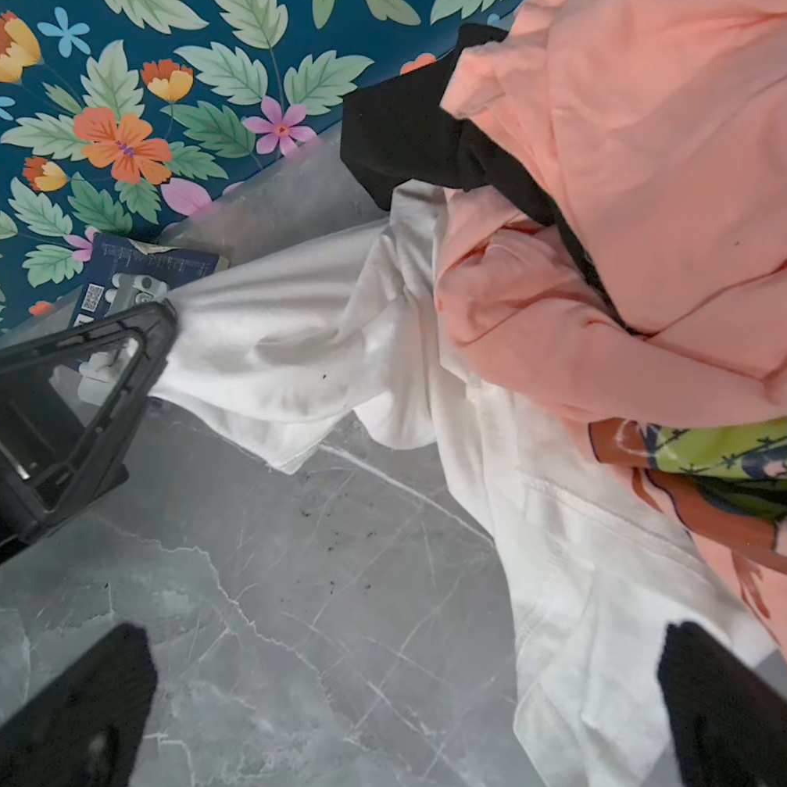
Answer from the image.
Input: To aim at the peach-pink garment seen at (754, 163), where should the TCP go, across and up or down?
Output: 5 in to the right / 2 in up
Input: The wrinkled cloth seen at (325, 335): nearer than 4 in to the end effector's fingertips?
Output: no
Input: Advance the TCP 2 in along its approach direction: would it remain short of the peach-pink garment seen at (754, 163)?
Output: yes
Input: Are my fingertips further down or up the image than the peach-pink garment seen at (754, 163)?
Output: down
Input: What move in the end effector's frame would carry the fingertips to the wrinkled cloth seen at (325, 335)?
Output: 1 in to the left / 1 in down / 7 in forward
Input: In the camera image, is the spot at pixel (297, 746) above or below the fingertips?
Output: below
